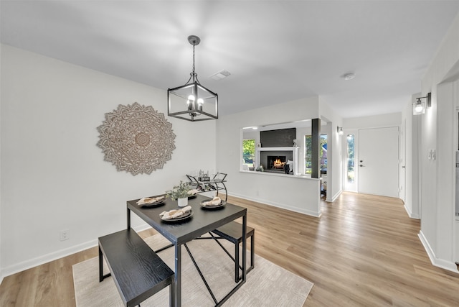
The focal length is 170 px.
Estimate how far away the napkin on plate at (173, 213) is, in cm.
150.4
